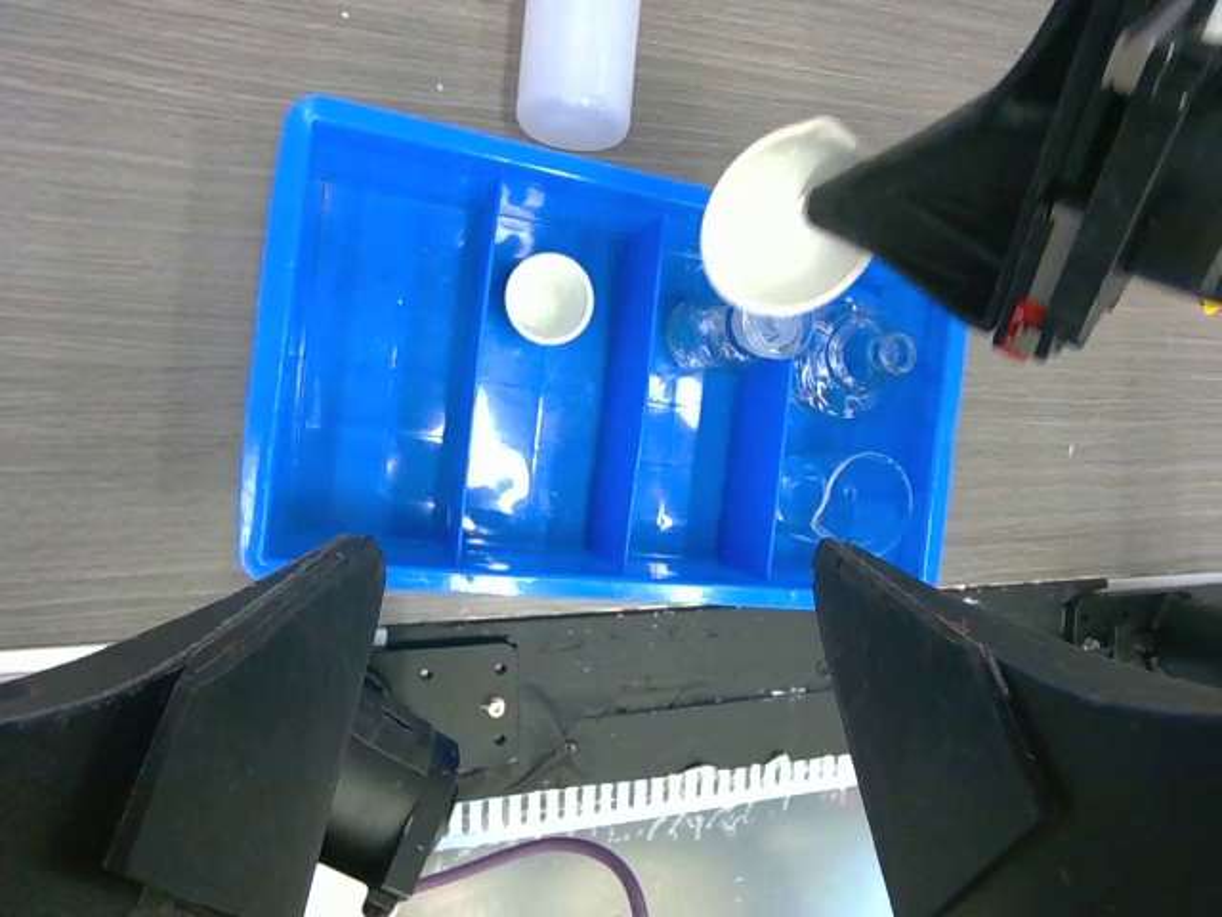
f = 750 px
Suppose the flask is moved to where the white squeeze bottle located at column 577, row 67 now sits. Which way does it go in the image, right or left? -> left
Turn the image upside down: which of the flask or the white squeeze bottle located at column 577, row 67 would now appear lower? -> the white squeeze bottle
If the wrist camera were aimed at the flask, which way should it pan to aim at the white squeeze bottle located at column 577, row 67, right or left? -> left
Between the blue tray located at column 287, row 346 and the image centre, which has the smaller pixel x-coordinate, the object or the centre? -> the object
